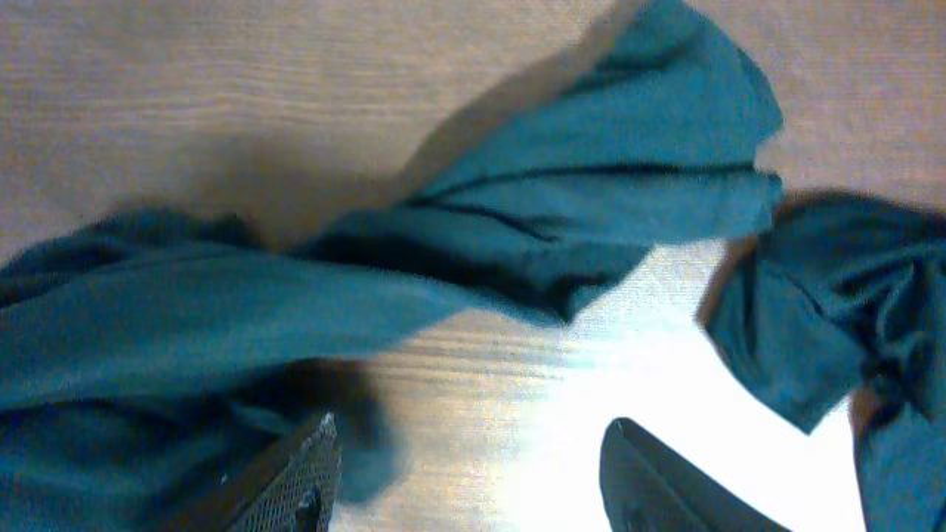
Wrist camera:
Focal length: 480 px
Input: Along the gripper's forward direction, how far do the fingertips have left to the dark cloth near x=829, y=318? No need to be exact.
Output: 18 centimetres or so.
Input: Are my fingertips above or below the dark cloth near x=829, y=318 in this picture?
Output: The fingertips appear below the dark cloth near x=829, y=318 in the picture.
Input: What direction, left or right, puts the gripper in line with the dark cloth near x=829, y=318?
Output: The dark cloth near x=829, y=318? right.
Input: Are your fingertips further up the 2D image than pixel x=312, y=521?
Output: Yes.
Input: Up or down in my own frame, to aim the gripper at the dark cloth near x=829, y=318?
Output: Move the gripper down.
